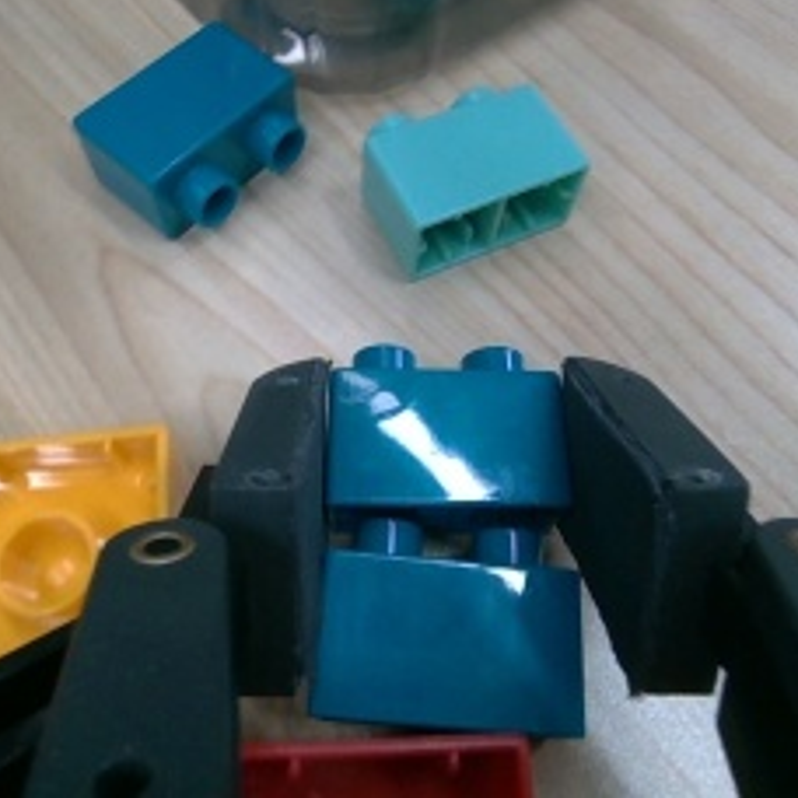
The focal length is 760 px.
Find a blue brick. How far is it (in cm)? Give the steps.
Position in the image: (197, 124)
Endpoints: (150, 64), (239, 190)
Apparent span = √((239 − 150)² + (190 − 64)²) = 154 px
Physical span ≈ 2.6 cm
Depth = focal length × physical span ÷ apparent span = 760 × 2.6 ÷ 154 = 12.8 cm
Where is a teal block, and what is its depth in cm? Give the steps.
Position in the image: (474, 173)
Endpoints: (449, 111), (499, 245)
Apparent span = √((499 − 449)² + (245 − 111)²) = 143 px
Physical span ≈ 2.3 cm
Depth = focal length × physical span ÷ apparent span = 760 × 2.3 ÷ 143 = 12.2 cm
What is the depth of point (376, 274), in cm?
12.7
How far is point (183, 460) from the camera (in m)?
0.112
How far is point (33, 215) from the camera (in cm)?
13.0
